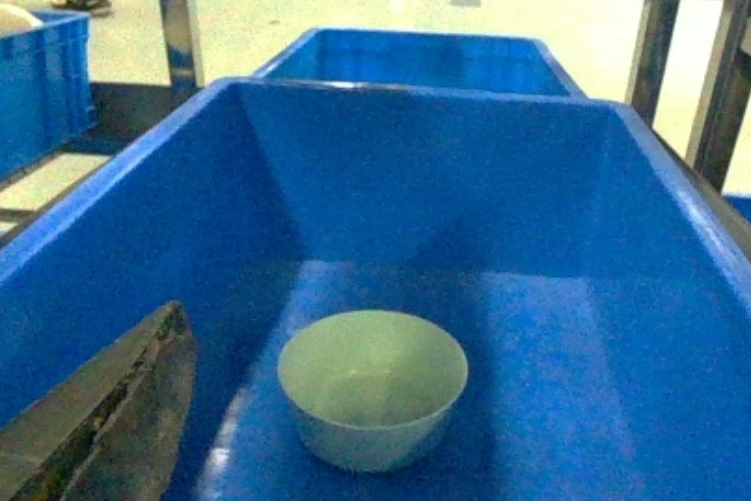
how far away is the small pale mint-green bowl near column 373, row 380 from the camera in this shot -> It's roughly 524 mm from the lens.
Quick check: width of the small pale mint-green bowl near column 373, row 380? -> About 109 mm across.
